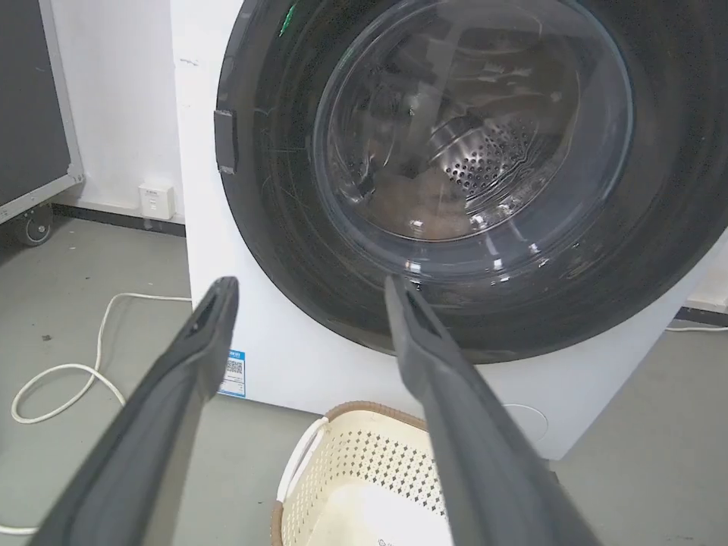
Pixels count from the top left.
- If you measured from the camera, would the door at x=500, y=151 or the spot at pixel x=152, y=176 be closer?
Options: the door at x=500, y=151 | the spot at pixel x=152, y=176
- the door at x=500, y=151
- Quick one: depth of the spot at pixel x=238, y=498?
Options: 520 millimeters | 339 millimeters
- 520 millimeters
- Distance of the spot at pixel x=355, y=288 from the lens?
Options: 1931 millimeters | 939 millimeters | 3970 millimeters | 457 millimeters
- 457 millimeters
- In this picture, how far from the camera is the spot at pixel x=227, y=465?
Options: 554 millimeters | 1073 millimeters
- 554 millimeters
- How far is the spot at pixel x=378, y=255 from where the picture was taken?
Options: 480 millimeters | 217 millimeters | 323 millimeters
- 480 millimeters
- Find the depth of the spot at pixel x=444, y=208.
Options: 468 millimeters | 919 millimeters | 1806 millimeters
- 468 millimeters
